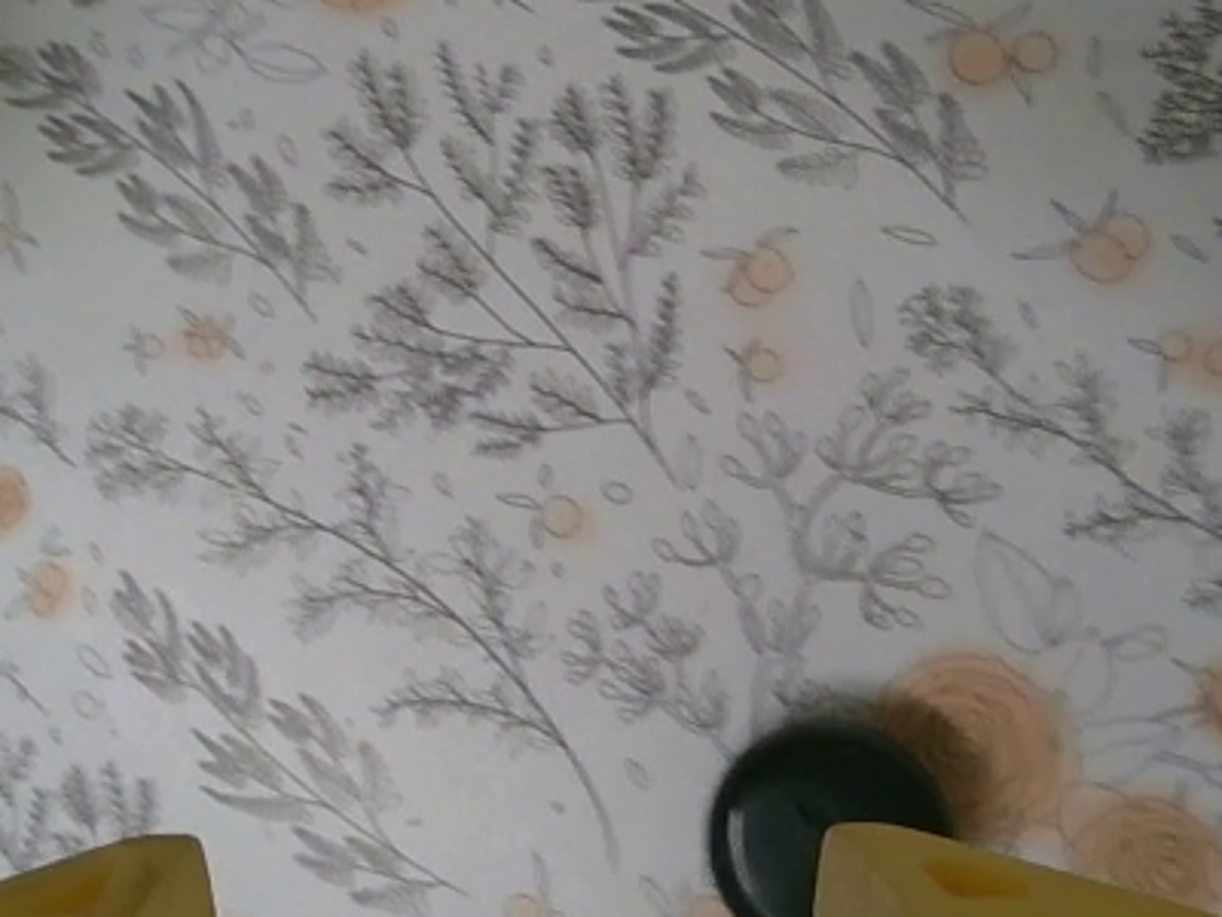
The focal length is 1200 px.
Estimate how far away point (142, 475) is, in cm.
29.1
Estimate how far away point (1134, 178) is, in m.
0.238
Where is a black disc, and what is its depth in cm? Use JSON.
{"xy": [814, 774], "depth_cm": 23.6}
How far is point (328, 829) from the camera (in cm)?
27.9
